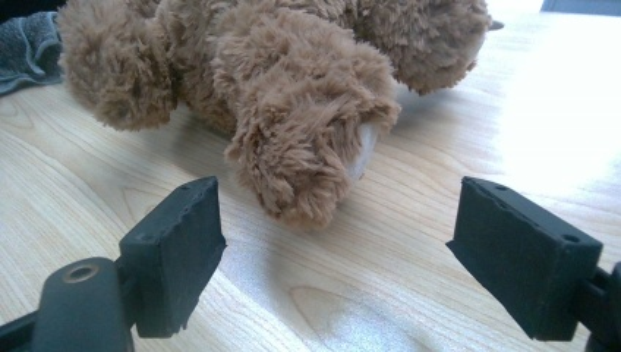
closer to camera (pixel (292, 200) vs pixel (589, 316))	pixel (589, 316)
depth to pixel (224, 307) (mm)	131
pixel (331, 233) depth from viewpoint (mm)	157
